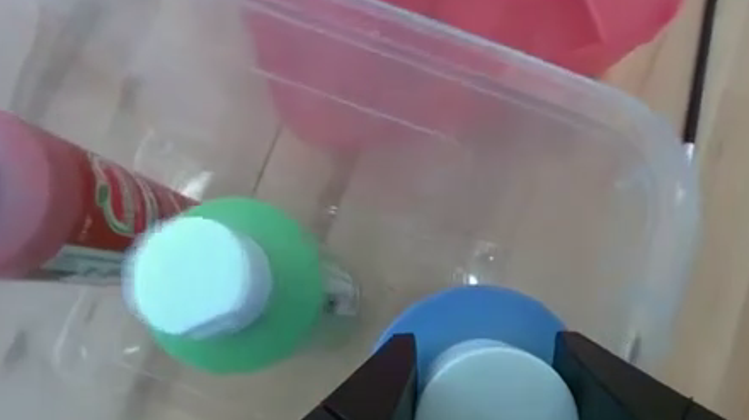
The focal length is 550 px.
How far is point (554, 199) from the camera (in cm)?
29.8
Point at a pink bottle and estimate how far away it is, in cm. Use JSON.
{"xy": [16, 208], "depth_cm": 14.7}
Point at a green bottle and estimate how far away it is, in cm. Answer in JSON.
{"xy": [235, 286], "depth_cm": 12.1}
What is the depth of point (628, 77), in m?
0.308
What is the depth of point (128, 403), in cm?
27.5
